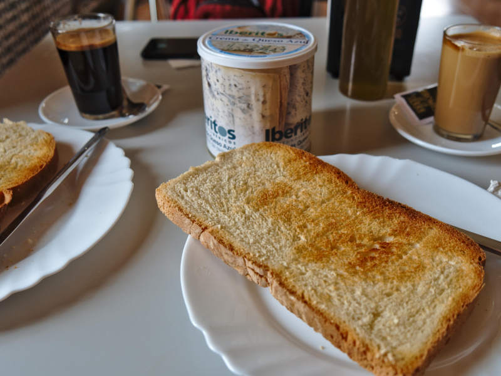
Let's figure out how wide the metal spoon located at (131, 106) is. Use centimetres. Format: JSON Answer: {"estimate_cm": 2.1}
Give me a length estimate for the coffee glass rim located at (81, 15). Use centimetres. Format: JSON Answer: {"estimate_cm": 6.2}
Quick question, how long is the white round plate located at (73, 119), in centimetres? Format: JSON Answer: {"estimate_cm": 12.6}
